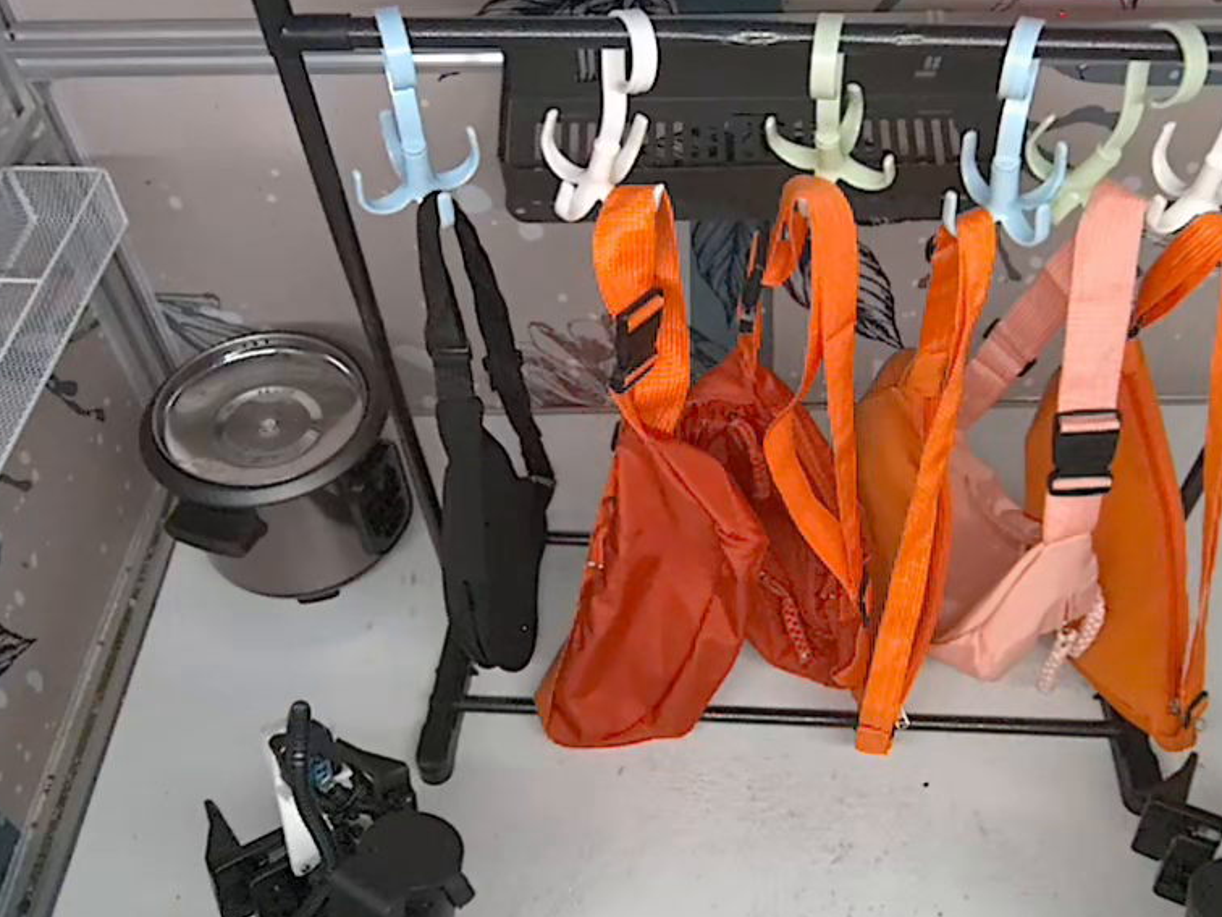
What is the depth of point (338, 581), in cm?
107.4
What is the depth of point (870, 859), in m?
0.92
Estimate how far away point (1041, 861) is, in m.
0.92
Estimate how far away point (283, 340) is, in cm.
104.3
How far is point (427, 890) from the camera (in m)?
0.62
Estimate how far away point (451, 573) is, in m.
0.84
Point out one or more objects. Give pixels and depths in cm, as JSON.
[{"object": "bright orange sling bag", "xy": [1148, 633], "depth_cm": 89.9}, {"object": "pink sling bag", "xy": [1025, 602], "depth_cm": 85.9}, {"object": "steel rice cooker", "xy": [283, 429], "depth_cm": 102.2}]
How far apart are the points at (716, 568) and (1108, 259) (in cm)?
33.6
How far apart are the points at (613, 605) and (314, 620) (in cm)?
34.7
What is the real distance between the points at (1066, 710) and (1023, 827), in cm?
11.6
